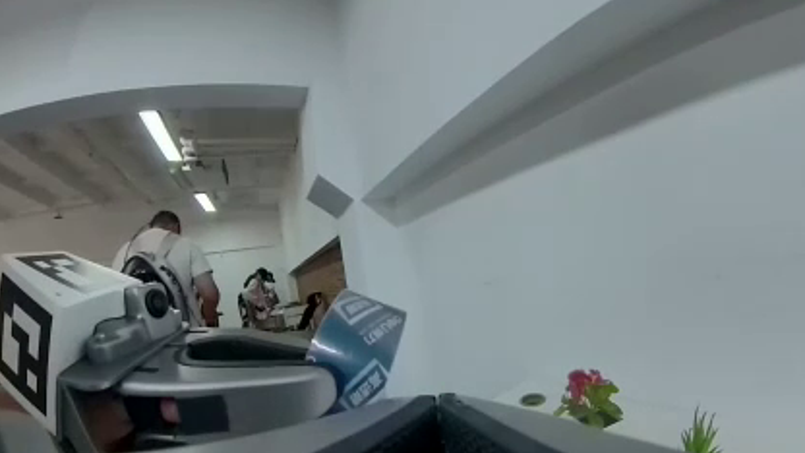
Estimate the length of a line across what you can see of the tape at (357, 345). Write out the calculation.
Physical size ≈ 4.5 cm
Edges: (311, 337), (390, 370)
Size in pixels = √((390 − 311)² + (370 − 337)²) = 86 px
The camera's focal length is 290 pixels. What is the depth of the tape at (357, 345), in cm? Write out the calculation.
Distance = focal length × physical size / size in pixels = 290 × 4.5 / 86 = 15.2 cm
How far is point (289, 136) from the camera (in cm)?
290.6
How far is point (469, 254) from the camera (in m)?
0.918
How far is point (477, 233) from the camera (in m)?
0.870
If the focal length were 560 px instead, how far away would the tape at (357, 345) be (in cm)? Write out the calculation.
Distance = focal length × physical size / size in pixels = 560 × 4.5 / 86 = 29.3 cm
